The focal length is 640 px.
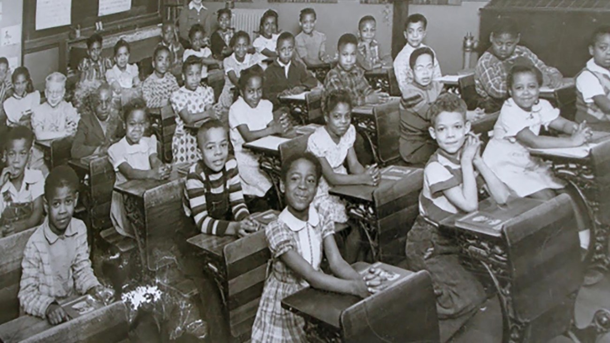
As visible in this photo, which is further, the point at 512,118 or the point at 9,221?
the point at 512,118

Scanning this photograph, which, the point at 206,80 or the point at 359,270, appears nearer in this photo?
the point at 359,270

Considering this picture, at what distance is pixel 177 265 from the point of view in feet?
7.08

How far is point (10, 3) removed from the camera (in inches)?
82.9

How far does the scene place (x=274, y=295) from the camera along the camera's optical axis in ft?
4.99

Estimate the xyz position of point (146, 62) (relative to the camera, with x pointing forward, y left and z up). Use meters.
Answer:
(4.46, 1.11, 0.76)

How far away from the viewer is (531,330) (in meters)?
1.59

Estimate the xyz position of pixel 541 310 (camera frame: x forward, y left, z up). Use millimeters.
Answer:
(1604, -594, -348)

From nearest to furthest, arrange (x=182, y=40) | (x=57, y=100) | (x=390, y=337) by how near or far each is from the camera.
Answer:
(x=390, y=337) → (x=57, y=100) → (x=182, y=40)

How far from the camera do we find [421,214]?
6.27 ft

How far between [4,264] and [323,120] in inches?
77.4

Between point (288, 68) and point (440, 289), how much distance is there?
7.64 feet

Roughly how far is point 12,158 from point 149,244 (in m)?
0.48

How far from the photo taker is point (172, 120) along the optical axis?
322cm

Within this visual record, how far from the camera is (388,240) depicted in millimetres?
2029

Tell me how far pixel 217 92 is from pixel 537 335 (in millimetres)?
2895

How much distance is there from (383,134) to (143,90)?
5.29 feet

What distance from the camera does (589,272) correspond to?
212 centimetres

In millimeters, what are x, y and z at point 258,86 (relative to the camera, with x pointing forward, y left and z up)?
(2834, 207, 376)

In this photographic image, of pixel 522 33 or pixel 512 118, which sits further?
pixel 522 33

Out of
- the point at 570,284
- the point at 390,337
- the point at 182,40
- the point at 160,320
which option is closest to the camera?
the point at 390,337

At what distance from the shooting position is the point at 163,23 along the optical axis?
464 centimetres

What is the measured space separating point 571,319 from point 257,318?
2.82ft
